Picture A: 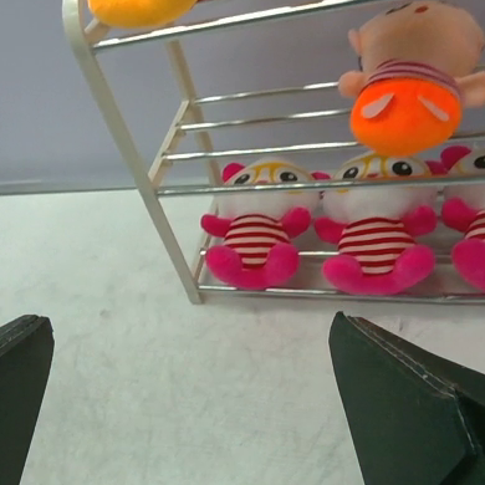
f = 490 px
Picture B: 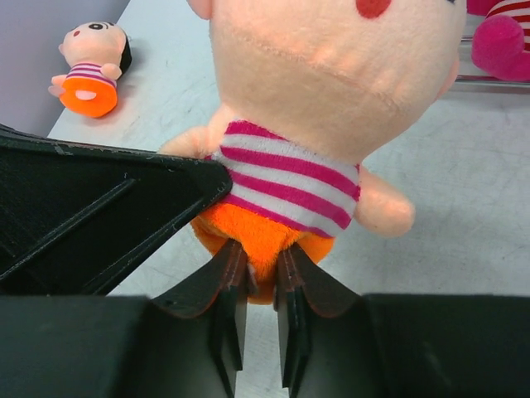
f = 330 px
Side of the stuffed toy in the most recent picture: left.
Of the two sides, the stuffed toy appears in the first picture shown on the right.
